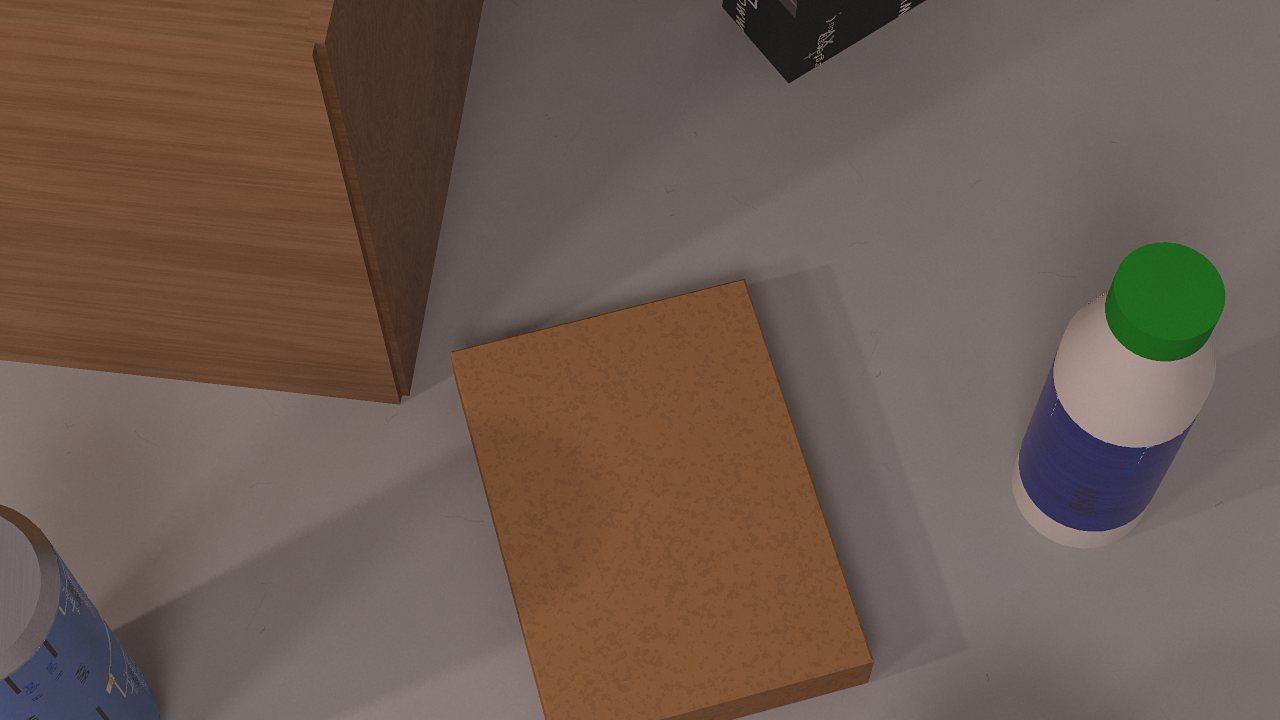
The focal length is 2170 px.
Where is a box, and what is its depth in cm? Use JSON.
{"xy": [659, 515], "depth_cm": 68.0}
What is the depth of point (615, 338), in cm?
70.7
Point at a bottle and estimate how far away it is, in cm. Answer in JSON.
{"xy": [1120, 397], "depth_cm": 60.7}
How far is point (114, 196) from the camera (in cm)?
61.5
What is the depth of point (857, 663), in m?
0.66
